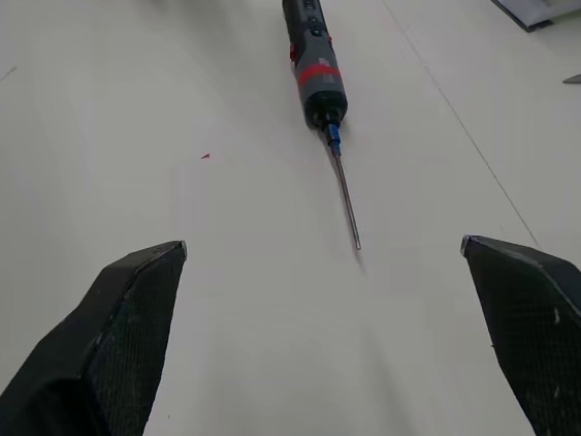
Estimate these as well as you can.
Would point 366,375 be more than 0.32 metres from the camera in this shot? No
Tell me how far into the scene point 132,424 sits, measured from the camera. ~6.9 centimetres
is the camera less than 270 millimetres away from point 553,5 No
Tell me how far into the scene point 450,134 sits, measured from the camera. ~34.1 centimetres
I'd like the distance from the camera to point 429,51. ~39.7 centimetres
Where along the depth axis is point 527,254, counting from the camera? ~8.0 centimetres
